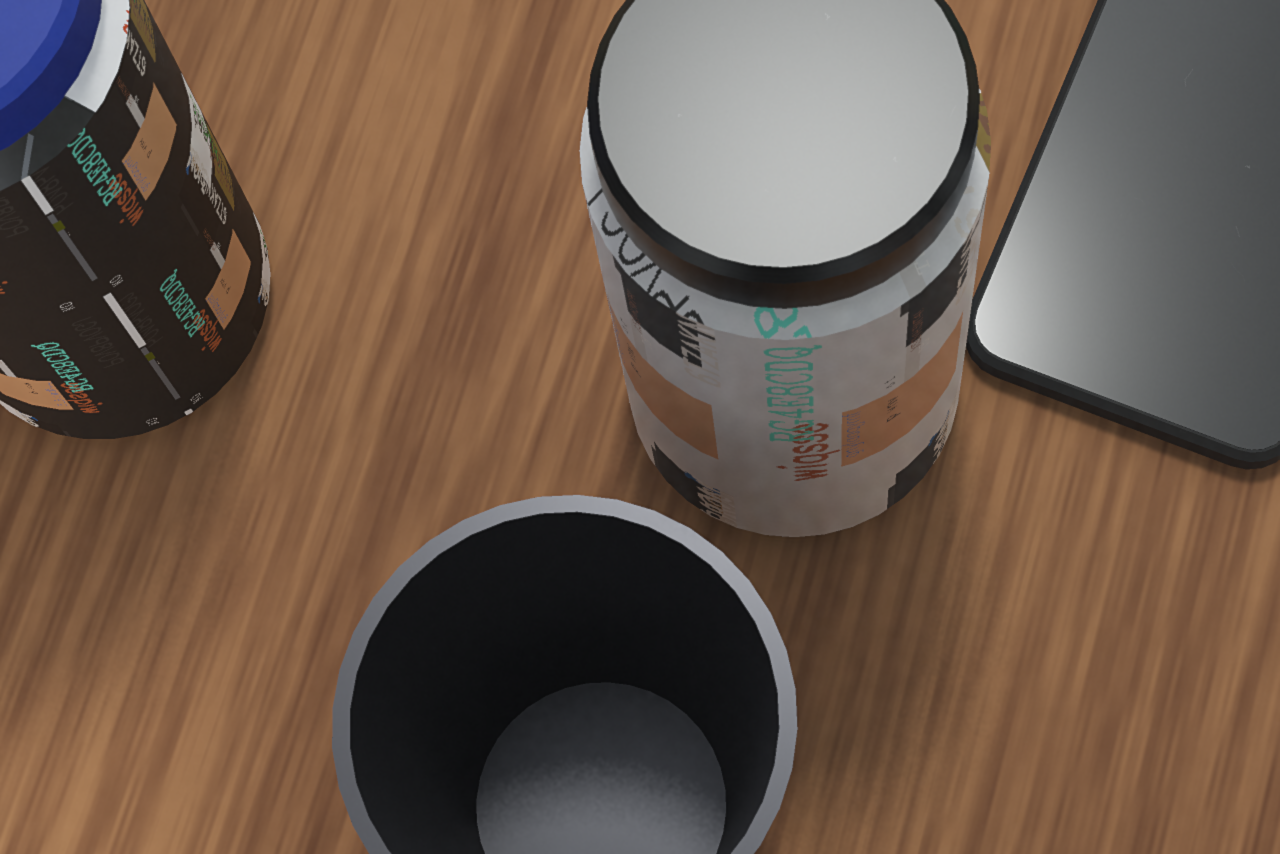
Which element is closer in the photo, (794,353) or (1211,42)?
(794,353)

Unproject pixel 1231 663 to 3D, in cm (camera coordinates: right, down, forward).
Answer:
(11.7, 4.7, 54.5)

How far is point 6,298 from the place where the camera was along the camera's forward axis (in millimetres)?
491

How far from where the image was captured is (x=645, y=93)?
436 mm

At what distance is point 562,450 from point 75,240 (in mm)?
126

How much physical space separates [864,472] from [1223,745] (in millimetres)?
92

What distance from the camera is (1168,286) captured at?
56.1 centimetres

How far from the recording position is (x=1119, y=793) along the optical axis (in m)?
0.54

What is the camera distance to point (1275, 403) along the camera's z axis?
552 mm

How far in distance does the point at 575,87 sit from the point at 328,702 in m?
0.14

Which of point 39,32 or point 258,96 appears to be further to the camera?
point 258,96

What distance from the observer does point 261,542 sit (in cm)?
56.6

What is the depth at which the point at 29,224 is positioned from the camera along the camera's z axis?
46.7cm

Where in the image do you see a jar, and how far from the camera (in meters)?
(788, 245), 0.426 meters

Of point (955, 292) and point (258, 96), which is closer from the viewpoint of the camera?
point (955, 292)

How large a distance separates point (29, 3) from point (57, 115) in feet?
0.07

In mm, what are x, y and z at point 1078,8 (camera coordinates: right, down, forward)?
(94, -90, 591)

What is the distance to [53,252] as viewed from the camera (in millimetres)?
480
